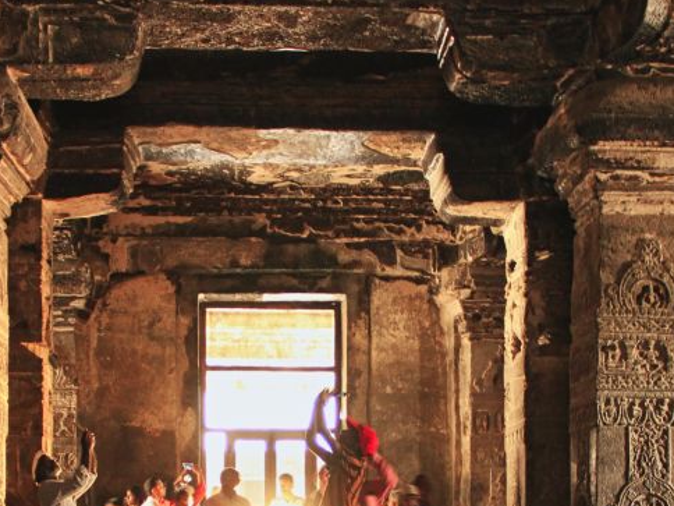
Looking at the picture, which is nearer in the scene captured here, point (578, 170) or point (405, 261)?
point (578, 170)

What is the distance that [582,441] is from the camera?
762cm

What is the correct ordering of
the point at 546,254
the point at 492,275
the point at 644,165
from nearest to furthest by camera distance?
1. the point at 644,165
2. the point at 546,254
3. the point at 492,275

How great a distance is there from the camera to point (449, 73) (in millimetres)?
7909

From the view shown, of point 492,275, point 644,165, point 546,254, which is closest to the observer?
point 644,165

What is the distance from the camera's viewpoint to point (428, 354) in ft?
50.1

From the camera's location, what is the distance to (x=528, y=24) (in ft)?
25.4

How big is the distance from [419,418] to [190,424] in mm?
2188

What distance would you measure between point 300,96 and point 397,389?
5792 mm

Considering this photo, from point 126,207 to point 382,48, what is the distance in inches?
227

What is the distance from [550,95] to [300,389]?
7.81 m

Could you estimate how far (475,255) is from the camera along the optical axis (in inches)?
500

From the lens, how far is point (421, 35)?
808 centimetres

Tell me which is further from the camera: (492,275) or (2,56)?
(492,275)

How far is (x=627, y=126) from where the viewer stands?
7.37m

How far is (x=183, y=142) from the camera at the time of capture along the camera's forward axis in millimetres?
10319

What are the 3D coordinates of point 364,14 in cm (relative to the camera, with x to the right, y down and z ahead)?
(13, -116, 772)

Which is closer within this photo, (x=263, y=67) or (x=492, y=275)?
(x=263, y=67)

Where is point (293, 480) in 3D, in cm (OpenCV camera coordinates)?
(-40, 208, 1452)

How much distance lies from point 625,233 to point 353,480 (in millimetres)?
2368

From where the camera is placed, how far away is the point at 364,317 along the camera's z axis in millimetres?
15153

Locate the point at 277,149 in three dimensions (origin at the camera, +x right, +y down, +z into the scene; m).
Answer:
(-0.41, -0.71, 10.85)

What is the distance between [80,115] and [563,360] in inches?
130
